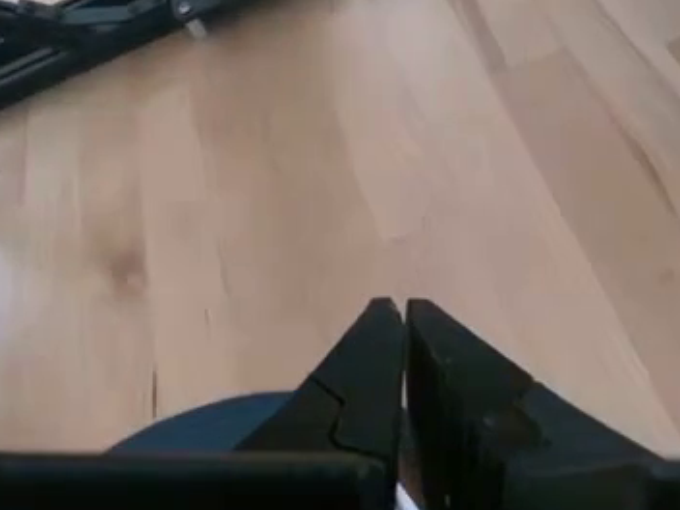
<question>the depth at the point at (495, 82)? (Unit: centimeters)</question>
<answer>37.6 centimeters.</answer>
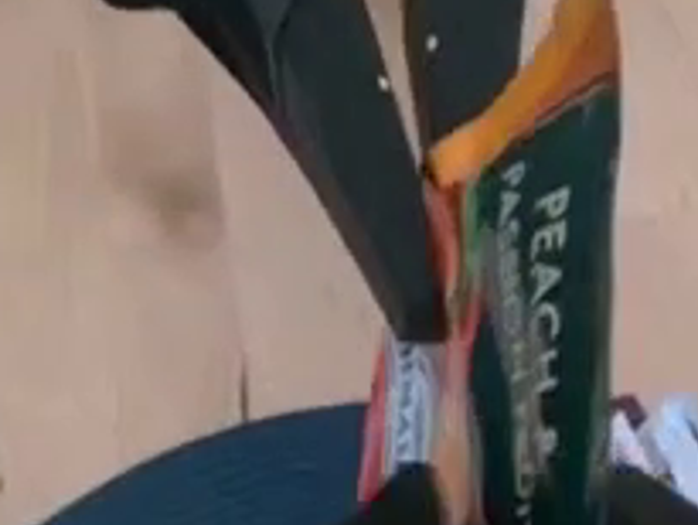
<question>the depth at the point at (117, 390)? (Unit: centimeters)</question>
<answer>40.0 centimeters.</answer>
